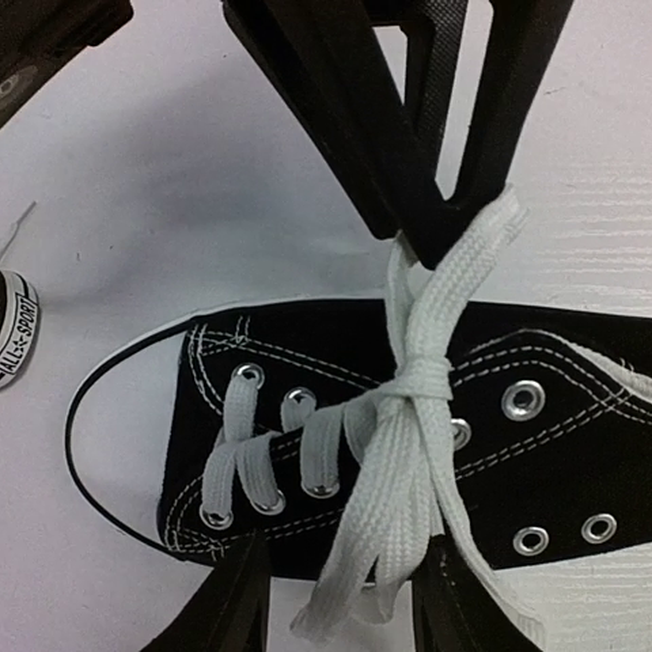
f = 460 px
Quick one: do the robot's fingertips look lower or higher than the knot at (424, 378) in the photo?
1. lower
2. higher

1. lower

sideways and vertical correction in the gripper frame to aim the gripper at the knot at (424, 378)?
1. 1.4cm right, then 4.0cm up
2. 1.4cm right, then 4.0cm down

1. 1.4cm right, then 4.0cm up

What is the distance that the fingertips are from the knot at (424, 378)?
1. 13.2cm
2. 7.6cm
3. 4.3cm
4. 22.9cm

3. 4.3cm

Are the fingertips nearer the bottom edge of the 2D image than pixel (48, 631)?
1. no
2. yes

1. no

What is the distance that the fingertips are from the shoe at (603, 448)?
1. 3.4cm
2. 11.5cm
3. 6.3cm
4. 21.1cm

3. 6.3cm

